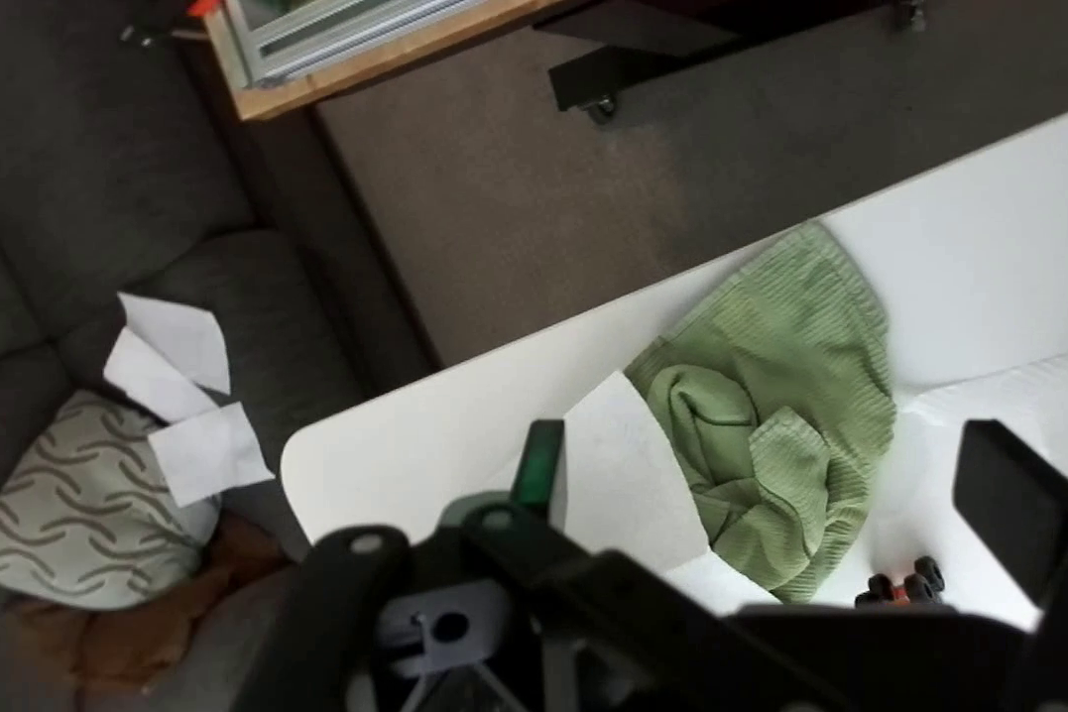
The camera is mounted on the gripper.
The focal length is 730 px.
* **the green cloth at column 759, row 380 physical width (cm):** 19
